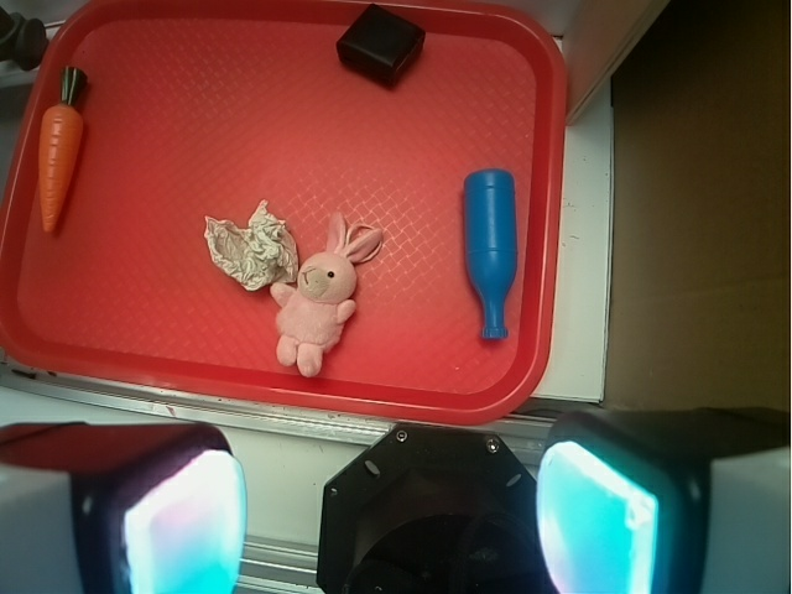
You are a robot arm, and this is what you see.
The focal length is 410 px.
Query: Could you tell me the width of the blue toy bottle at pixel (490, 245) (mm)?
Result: Somewhere near 32 mm.
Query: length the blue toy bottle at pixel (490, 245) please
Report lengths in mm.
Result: 110 mm end to end.
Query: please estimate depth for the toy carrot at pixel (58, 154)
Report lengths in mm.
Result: 285 mm.
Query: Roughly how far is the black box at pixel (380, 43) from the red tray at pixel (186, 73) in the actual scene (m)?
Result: roughly 0.153 m
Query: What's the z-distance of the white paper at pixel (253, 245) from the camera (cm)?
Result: 26.0 cm from the camera.
